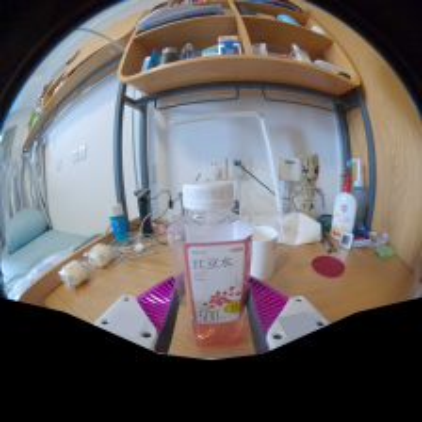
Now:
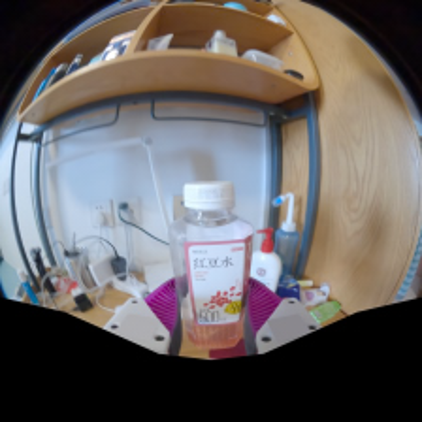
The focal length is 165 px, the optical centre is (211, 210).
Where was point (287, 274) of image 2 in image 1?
[359, 221]
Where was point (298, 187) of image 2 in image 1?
[362, 158]
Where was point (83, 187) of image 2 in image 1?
[199, 147]
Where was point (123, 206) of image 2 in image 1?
[236, 163]
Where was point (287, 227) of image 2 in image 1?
[357, 183]
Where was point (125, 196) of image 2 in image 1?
[238, 156]
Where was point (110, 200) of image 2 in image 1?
[225, 158]
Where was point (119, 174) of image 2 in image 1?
[234, 139]
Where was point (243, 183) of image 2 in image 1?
[325, 154]
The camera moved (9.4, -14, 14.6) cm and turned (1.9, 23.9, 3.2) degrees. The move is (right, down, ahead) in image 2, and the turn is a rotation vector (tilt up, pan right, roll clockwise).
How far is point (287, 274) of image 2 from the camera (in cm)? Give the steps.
In image 1: (359, 221)
Lens distortion: too large to triangulate
Depth ≈ 39.7 cm
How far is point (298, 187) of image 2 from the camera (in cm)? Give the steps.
In image 1: (362, 158)
Lens distortion: too large to triangulate
Depth ≈ 43.1 cm
